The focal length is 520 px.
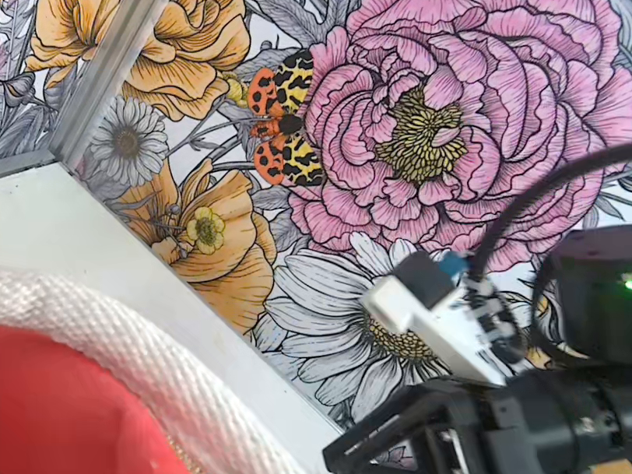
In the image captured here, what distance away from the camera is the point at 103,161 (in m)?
0.752

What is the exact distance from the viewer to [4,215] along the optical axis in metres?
0.512

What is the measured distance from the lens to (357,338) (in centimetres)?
77.2

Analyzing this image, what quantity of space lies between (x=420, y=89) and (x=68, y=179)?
441mm

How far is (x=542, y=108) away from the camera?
2.239 feet

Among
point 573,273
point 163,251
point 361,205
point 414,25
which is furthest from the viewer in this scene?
point 163,251

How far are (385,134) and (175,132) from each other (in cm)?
27.1

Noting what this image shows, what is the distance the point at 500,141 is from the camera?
69.4 cm

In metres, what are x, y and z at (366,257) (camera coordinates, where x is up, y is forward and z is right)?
(-0.026, 0.743, 0.055)

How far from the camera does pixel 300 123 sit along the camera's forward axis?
2.324 feet

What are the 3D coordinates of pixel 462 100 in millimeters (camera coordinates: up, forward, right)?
(140, 687, 148)

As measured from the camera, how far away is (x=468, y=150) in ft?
2.293

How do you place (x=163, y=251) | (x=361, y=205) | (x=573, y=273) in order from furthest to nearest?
(x=163, y=251), (x=361, y=205), (x=573, y=273)

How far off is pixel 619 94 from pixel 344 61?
26.8cm

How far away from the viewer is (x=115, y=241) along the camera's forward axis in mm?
640

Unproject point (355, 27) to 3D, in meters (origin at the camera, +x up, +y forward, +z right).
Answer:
(0.227, 0.676, 0.035)

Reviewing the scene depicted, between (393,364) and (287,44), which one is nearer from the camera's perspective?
(287,44)

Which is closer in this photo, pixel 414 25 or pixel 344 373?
pixel 414 25

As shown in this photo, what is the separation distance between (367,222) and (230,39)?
0.280m

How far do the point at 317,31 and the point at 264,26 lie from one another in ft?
0.211

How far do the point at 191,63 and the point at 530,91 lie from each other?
1.259ft

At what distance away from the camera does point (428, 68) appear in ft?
2.234

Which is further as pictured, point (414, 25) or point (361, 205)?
point (361, 205)
